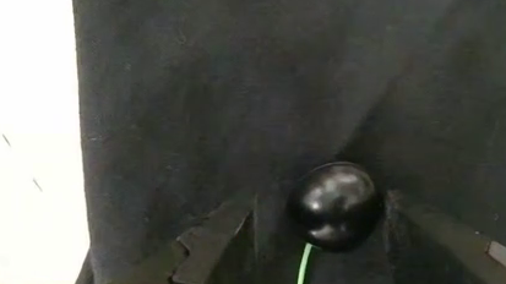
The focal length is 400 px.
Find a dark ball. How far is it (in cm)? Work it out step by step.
Location: (368, 212)
Endpoints: (299, 231), (373, 181)
Size in pixels = √((373 − 299)² + (231 − 181)²) = 89 px
True size ≈ 2.4 cm
Depth = focal length × true size / size in pixels = 400 × 2.4 / 89 = 10.8 cm
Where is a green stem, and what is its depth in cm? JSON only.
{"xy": [300, 283], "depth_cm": 12.0}
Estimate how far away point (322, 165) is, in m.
0.110
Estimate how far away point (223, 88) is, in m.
0.112
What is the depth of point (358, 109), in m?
0.119
